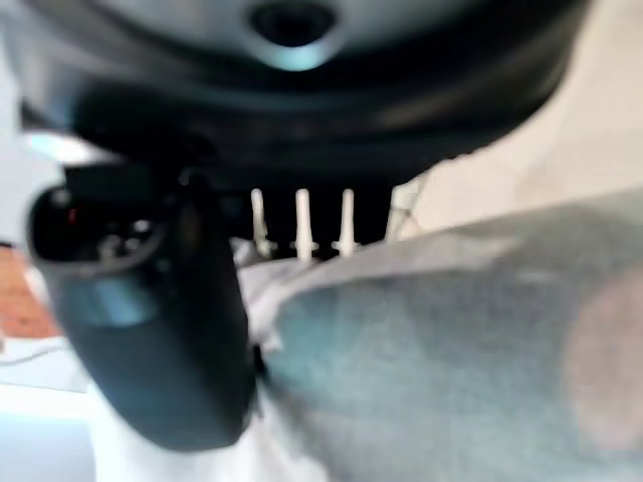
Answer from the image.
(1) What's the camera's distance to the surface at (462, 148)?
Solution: 6.6 cm
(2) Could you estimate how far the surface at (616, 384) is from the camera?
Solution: 8.5 cm
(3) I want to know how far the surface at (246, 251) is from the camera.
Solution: 14.4 cm
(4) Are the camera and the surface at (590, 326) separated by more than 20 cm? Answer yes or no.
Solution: No
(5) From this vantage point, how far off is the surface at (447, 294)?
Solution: 10.8 cm
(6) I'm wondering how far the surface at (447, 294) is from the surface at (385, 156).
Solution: 6.4 cm
